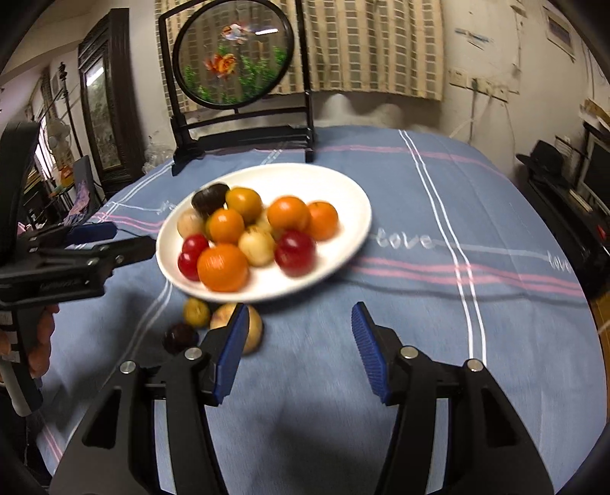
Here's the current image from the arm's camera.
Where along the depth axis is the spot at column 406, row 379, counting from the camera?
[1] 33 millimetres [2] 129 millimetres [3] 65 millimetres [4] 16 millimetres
[3]
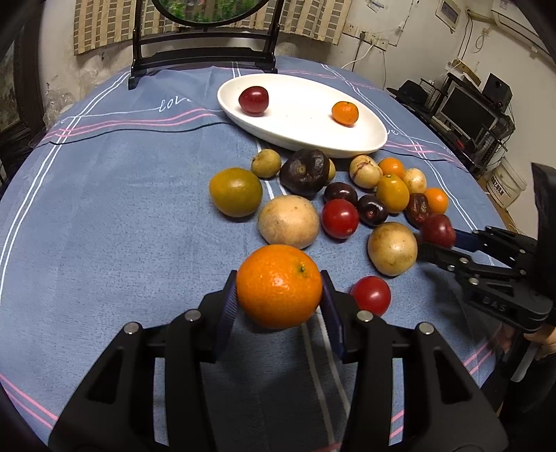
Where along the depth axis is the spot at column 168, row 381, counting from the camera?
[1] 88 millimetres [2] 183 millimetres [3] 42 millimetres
[3]
